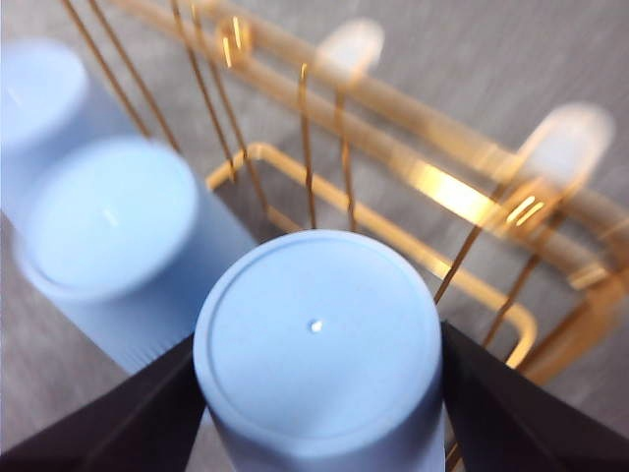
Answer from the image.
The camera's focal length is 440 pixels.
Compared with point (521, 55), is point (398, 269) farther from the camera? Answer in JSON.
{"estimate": false}
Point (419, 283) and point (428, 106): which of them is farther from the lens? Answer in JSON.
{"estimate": "point (428, 106)"}
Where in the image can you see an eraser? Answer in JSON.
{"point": null}
